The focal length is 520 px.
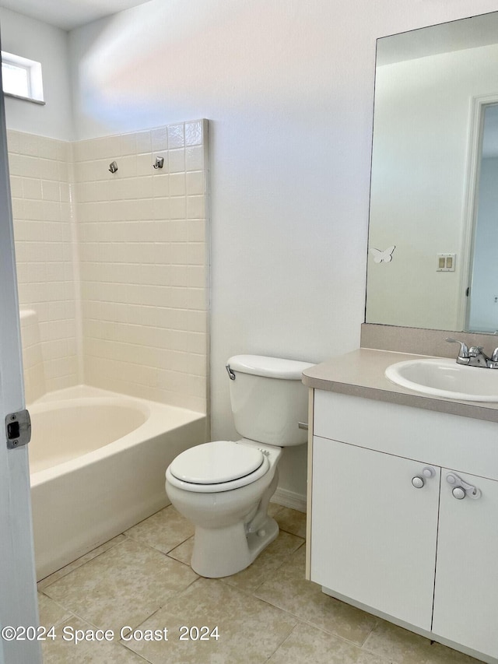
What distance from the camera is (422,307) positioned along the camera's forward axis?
2045 millimetres

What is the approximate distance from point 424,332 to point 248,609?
1.23 meters

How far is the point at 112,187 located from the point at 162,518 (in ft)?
5.87

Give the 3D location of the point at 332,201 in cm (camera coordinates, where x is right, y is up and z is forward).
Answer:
(36, 56, 222)

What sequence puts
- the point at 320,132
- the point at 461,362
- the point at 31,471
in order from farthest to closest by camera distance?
the point at 31,471 > the point at 320,132 > the point at 461,362

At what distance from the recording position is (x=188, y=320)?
273cm

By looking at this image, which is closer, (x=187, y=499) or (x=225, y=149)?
(x=187, y=499)

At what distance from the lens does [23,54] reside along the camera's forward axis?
2807mm

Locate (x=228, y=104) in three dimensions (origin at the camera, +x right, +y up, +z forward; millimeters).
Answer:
(-98, 1079, 2451)

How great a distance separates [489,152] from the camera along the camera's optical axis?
184 centimetres

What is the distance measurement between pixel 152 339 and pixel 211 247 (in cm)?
65

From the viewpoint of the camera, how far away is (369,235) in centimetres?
212

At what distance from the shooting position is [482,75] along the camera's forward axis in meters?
1.83

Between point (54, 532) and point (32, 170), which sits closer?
point (54, 532)

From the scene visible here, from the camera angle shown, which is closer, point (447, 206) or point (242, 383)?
point (447, 206)

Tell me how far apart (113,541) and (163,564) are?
1.00 ft

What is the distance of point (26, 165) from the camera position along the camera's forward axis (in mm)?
2846

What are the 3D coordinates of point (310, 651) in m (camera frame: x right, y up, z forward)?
(0.20, -1.03, 1.66)

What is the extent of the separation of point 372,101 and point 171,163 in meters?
1.06

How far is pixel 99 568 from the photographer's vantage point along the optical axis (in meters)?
2.09

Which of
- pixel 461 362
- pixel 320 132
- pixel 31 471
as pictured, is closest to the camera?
pixel 461 362

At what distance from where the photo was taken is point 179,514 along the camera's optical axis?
99.5 inches

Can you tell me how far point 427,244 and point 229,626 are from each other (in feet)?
5.15
